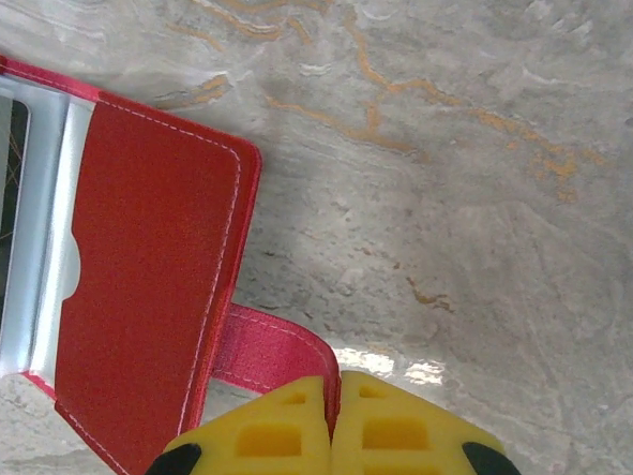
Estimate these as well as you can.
> How far is pixel (123, 209) from me, looking through this camera? (in mm) Reply in plain English.
Pixel (123, 209) sits about 119 mm away.
> Range to pixel (375, 229)? (in mm) Reply in plain English.
118 mm from the camera.
> Give the depth of pixel (411, 388) relative to the camera. (in mm) Reply in plain English.
124 mm.
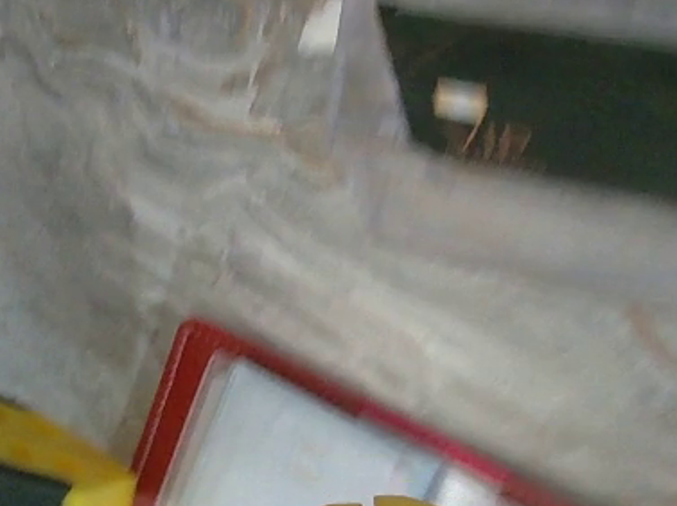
> How far is pixel (573, 196) from me, looking through this camera? (in mm) Reply in plain English.
Pixel (573, 196) sits about 173 mm away.
> Range to pixel (464, 413)? (in mm) Reply in plain English.
182 mm from the camera.
> Give the depth of pixel (562, 345) relative to the camera. (in mm) Reply in plain English.
173 mm.
